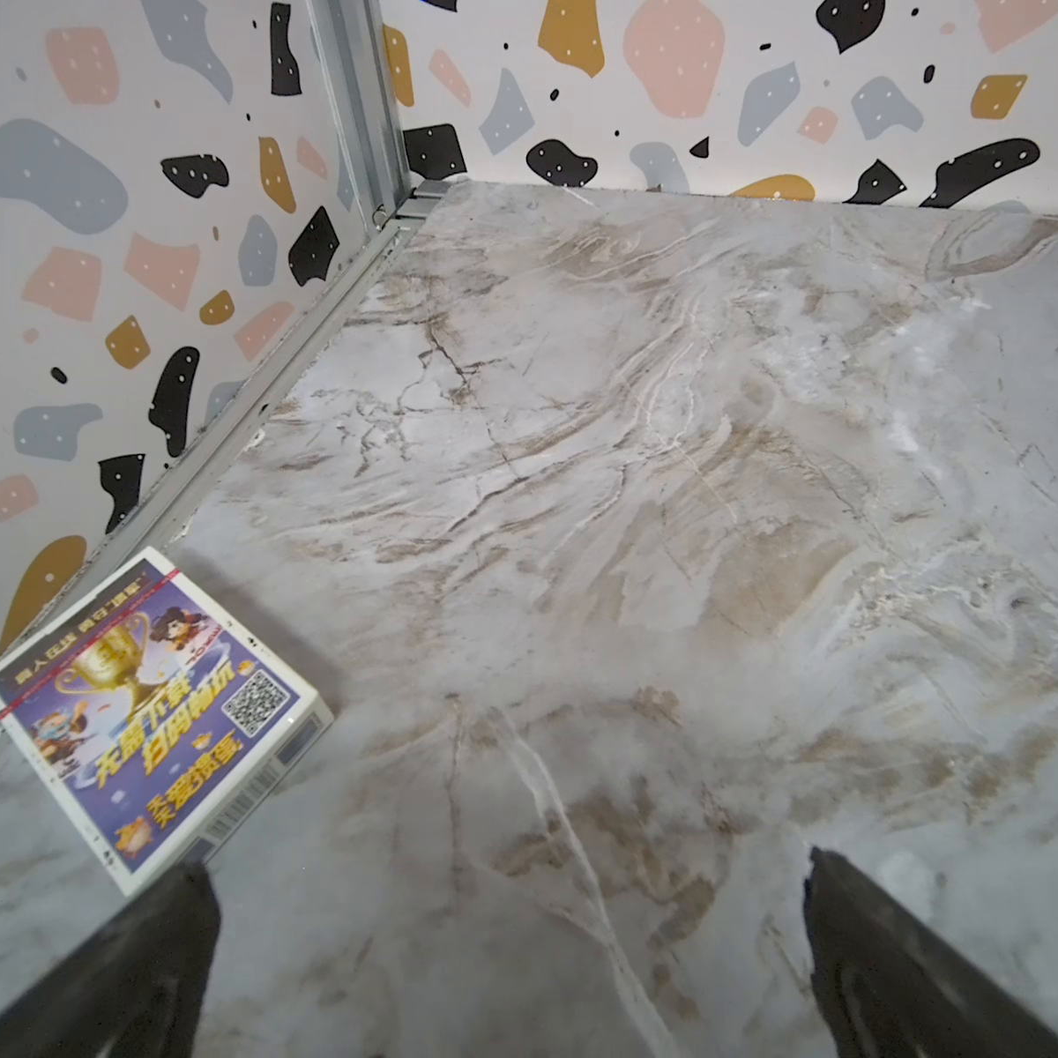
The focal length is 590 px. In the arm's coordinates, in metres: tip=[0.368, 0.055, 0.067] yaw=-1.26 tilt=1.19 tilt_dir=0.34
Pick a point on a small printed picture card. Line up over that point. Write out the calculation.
Small printed picture card: at (148, 724)
Where the gripper would land: (524, 957)
Offset right in the image ≈ -0.102 m
Offset up in the image ≈ 0.051 m
Image right, in the arm's axes = (cos(yaw), sin(yaw)) = (cos(-1.26), sin(-1.26)) = (0.306, -0.952)
Image up, in the arm's axes = (-sin(yaw), cos(yaw)) = (0.952, 0.306)
Move = offset right × image right + offset up × image up = -0.102 × (0.306, -0.952) + 0.051 × (0.952, 0.306) = (0.017, 0.113) m
Goal = tip + move = (0.368, 0.055) + (0.017, 0.113) = (0.385, 0.168) m
Distance to move = √(0.017² + 0.113²) = 0.114 m
Lined up before moving (within 0.02 m)? 0.114 ≥ 0.02, so no
